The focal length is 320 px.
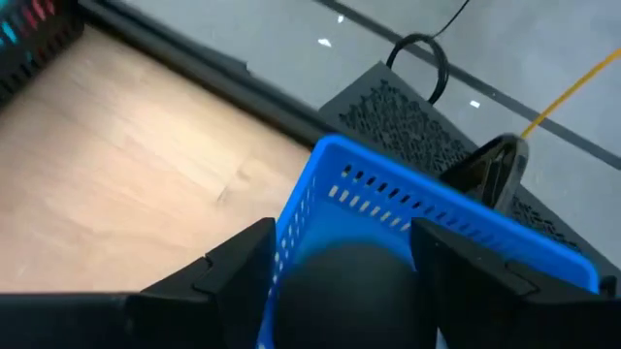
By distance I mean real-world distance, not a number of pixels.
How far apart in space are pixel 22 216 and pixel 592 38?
2269 mm

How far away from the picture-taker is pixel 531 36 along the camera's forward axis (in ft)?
4.994

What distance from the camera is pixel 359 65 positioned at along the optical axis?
4.236ft

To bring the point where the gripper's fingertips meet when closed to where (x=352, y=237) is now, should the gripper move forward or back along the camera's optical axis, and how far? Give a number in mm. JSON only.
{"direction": "forward", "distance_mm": 86}

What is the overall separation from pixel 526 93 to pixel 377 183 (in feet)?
5.077

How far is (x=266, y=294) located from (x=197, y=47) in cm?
18.7

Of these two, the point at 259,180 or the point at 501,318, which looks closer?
the point at 501,318

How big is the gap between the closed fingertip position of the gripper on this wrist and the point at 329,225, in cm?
8.7

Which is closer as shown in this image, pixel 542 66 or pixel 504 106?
pixel 504 106

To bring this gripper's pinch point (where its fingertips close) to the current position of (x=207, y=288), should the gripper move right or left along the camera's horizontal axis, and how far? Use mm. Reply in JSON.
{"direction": "left", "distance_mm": 31}

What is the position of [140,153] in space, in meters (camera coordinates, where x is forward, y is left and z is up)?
(0.198, 0.108, 0.014)

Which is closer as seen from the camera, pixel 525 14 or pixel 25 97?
pixel 25 97

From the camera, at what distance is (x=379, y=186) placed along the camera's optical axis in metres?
0.173

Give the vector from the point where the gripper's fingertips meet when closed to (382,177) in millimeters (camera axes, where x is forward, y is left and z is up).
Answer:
(56, -27, 18)

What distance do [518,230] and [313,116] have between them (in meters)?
0.133

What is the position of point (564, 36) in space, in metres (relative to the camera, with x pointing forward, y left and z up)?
(1.567, -1.270, 0.705)

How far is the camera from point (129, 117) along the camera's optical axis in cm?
20.5

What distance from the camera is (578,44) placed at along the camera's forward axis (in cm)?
156.5

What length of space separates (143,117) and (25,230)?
0.090 m

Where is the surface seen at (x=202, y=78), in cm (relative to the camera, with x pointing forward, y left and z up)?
(21.0, 7.3, 6.6)

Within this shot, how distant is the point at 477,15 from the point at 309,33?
85.8 cm

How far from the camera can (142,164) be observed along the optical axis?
195mm

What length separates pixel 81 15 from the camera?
0.704 feet

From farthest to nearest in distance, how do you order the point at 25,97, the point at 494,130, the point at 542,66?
the point at 542,66
the point at 494,130
the point at 25,97

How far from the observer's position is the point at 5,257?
16.5 centimetres

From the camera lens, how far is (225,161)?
20.6 cm

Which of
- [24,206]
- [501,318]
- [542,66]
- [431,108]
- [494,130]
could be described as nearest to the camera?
[501,318]
